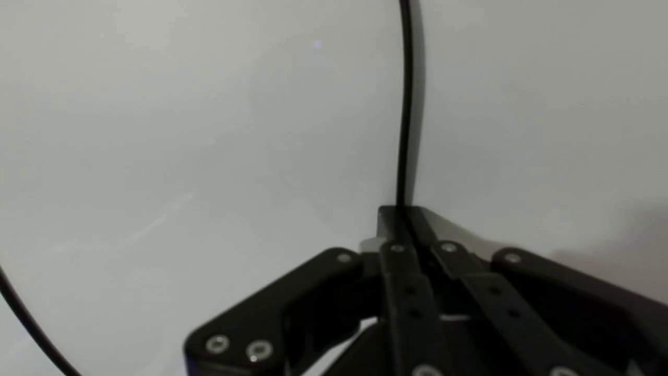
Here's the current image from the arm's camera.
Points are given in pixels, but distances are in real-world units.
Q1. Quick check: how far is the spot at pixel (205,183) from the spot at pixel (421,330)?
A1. 0.128 meters

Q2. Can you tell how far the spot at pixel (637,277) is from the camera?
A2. 0.189 meters

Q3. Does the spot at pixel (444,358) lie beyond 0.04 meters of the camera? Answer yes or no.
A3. yes

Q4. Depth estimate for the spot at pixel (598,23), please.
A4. 0.150 meters

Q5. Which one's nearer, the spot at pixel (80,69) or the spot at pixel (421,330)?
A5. the spot at pixel (421,330)

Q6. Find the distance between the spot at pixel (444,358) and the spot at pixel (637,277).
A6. 0.173 meters

